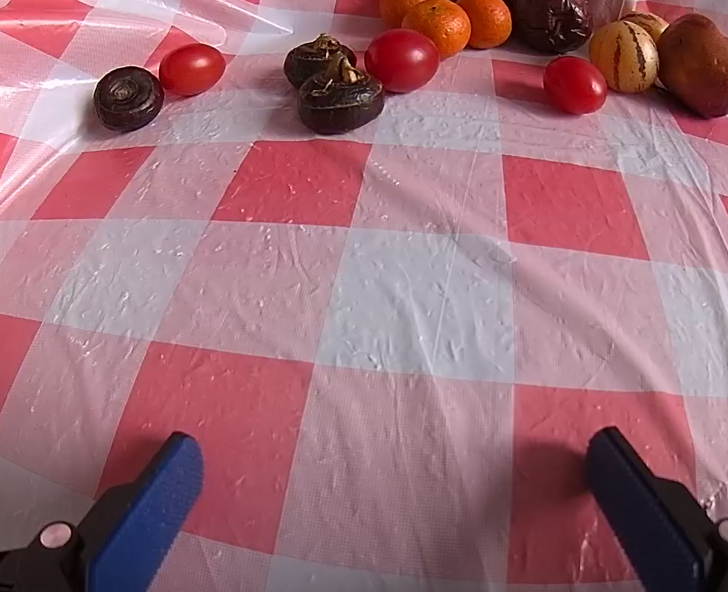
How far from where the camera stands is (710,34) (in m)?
0.183

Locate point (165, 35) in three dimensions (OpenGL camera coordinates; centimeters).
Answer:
(-13.5, 17.3, -25.2)

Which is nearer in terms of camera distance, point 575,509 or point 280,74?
point 575,509

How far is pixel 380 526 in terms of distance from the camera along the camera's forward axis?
0.104m

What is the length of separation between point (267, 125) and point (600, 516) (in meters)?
0.216

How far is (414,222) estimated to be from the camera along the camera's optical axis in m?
0.167

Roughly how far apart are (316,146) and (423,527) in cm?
16.4

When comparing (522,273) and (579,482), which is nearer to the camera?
(579,482)

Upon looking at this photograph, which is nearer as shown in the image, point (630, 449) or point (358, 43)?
point (630, 449)

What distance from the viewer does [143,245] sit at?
17.0 centimetres

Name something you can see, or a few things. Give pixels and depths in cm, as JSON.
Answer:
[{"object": "checked tablecloth", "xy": [419, 302], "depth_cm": 14.5}, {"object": "striped melon", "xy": [624, 56], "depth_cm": 21.0}]

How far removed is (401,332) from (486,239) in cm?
5.0

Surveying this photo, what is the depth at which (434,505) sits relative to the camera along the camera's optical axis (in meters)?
0.106

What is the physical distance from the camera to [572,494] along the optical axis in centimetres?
10.3

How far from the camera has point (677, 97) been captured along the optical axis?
0.733 feet

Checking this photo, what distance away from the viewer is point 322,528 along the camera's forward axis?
0.341ft

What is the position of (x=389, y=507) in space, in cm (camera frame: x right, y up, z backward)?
(0.6, -5.3, -10.6)

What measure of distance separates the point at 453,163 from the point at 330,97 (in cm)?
6.3
